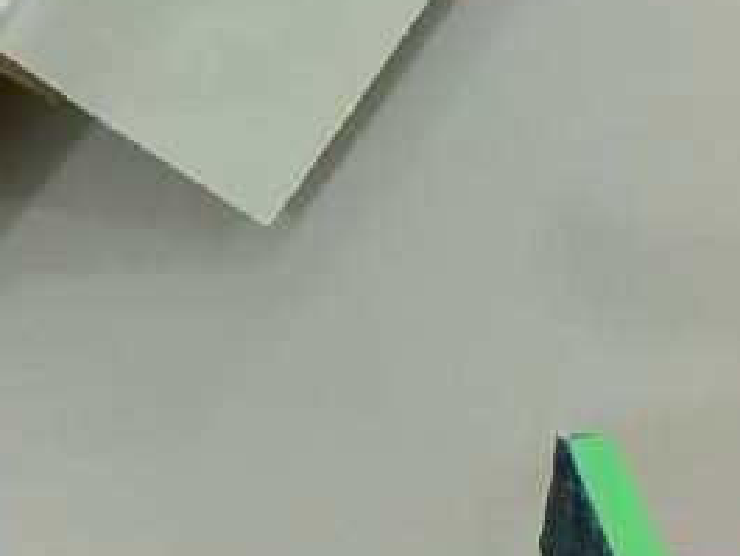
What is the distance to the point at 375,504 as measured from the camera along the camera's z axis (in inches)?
15.88

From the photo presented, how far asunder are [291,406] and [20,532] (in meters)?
0.132

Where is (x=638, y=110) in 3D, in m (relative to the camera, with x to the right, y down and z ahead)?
(0.110, -0.068, 0.400)

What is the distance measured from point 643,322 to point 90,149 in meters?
0.238

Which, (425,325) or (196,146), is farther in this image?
(425,325)

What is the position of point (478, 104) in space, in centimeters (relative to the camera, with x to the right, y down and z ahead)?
(4.4, -7.0, 40.2)

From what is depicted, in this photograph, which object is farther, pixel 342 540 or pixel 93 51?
pixel 342 540

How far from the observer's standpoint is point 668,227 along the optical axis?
400 millimetres

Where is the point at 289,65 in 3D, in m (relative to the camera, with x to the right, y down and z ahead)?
(-0.029, -0.077, 0.362)

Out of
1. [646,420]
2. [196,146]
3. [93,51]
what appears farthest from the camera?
[646,420]

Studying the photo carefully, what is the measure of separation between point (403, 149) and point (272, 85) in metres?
0.067

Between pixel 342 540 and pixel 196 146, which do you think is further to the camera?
pixel 342 540

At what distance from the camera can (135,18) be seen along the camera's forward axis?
328 mm

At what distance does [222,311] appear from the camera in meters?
0.405

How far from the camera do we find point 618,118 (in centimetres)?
40.1

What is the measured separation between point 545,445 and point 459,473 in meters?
0.037

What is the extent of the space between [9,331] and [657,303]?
269mm

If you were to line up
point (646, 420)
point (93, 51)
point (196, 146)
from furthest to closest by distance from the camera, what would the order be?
point (646, 420), point (196, 146), point (93, 51)

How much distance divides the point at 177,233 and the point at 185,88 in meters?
0.078

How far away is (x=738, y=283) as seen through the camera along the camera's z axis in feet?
1.309

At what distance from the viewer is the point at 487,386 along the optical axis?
0.402 metres

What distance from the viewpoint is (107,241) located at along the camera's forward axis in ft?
1.335

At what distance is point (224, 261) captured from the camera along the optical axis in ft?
1.330
